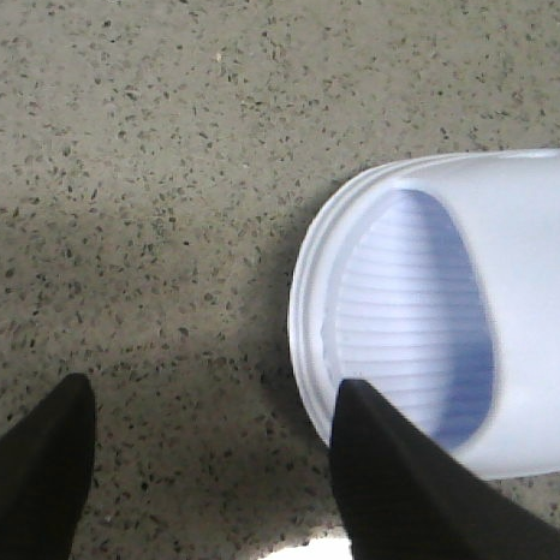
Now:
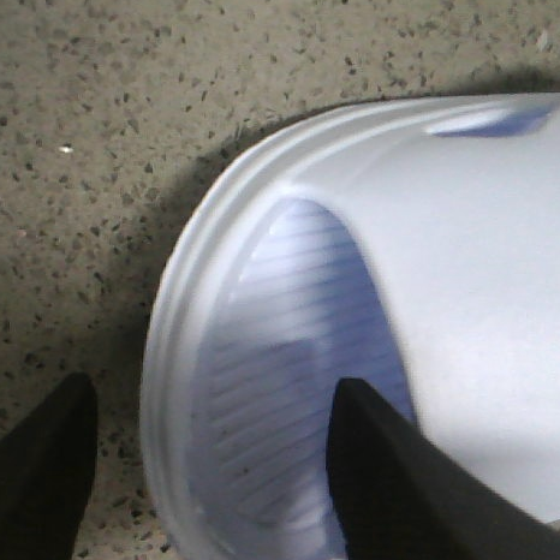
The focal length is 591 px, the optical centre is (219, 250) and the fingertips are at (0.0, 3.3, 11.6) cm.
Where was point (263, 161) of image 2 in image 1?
[380, 172]
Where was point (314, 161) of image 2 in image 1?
[416, 169]
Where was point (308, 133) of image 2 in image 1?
[411, 162]
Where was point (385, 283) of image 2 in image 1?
[472, 239]
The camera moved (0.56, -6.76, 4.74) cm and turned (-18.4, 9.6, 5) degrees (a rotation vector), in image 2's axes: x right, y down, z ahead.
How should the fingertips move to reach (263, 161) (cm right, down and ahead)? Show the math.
Match in image 1: (380, 172)
Lens distortion: small
Corrected for the turn = (380, 172) rotated by (18.4, -9.6, -5) degrees = (271, -42)
Parallax in y = -42 - 161 = -203 px
Pixels from centre = -42 - 250 = -292 px
Depth = (focal length * move down - pixels from centre * move ahead) / parallax = (591 * (-6.76) - (-292) * 4.74) / (-203) = (-3995.16 - (-1384.08)) / (-203) = -2611.08 / (-203) = 12.9 cm
Right of the camera = (x - centre x) * depth / focal length = (263 - 219) * 12.9 / 591 = 1.0 cm
Down from the camera = (y - centre y) * depth / focal length = (161 - 250) * 12.9 / 591 = -1.9 cm
Offset = (right, down, depth) - fingertips = (1.0, -1.9, 12.9) - (0.0, 3.3, 11.6) = (1.0, -5.2, 1.3) cm
Between the fingers? no
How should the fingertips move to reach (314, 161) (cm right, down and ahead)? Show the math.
Match in image 1: (416, 169)
Lens distortion: small
Corrected for the turn = (416, 169) rotated by (18.4, -9.6, -5) degrees = (308, -47)
Parallax in y = -47 - 161 = -208 px
Pixels from centre = -47 - 250 = -297 px
Depth = (focal length * move down - pixels from centre * move ahead) / parallax = (591 * (-6.76) - (-297) * 4.74) / (-208) = (-3995.16 - (-1407.78)) / (-208) = -2587.38 / (-208) = 12.4 cm
Right of the camera = (x - centre x) * depth / focal length = (314 - 219) * 12.4 / 591 = 2.0 cm
Down from the camera = (y - centre y) * depth / focal length = (161 - 250) * 12.4 / 591 = -1.9 cm
Offset = (right, down, depth) - fingertips = (2.0, -1.9, 12.4) - (0.0, 3.3, 11.6) = (2.0, -5.2, 0.8) cm
Between the fingers? no
